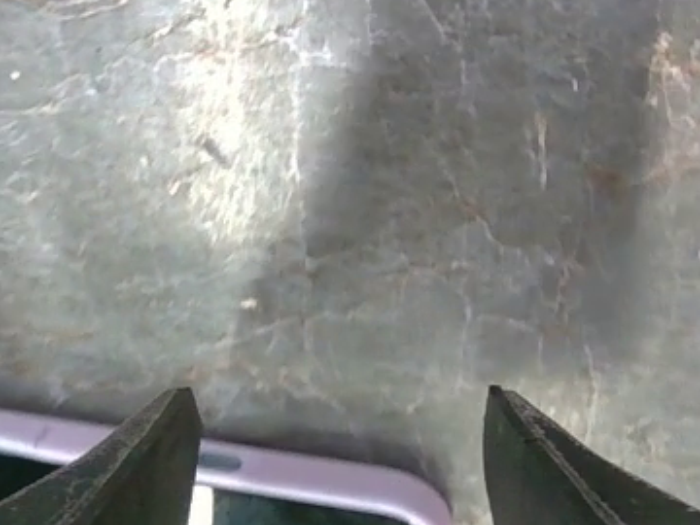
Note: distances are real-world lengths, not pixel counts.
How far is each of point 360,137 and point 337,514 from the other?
74mm

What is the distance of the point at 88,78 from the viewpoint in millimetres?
150

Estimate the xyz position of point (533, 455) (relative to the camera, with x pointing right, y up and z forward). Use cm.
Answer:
(2.4, -2.6, 11.0)

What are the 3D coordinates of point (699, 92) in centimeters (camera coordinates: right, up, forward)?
(5.5, 2.7, 13.4)

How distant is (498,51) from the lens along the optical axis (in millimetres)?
137

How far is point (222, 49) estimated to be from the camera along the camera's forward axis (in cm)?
14.4

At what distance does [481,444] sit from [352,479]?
1.04 inches

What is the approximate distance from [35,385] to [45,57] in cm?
7.0

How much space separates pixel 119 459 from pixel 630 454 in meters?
0.101

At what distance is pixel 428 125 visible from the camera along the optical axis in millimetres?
143

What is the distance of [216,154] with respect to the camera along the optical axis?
0.151 metres

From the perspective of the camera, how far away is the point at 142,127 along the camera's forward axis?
151 mm

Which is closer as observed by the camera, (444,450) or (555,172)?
(555,172)

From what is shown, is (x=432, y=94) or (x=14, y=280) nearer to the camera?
(x=432, y=94)

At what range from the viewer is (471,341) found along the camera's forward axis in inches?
6.19

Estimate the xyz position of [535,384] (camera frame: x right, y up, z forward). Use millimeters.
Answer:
(35, -23, 158)

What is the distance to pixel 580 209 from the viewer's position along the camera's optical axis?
14.4cm

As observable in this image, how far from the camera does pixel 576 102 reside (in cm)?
13.8

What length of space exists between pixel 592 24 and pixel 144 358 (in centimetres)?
10.5

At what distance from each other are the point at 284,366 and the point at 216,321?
16 mm

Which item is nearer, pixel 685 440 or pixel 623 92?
pixel 623 92
